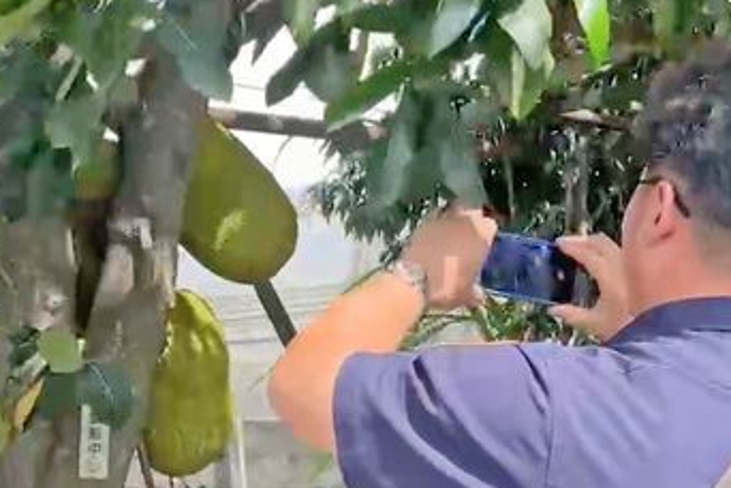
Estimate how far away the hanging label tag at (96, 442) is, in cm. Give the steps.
Edges: (89, 405), (86, 479)
Actual span ≈ 5.3 cm
Span in the image = √((89 − 86)² + (479 − 405)²) = 74 px
Focal length ≈ 1600 px
Distance = focal length × actual span / span in the image = 1600 × 5.3 / 74 = 114.6 cm
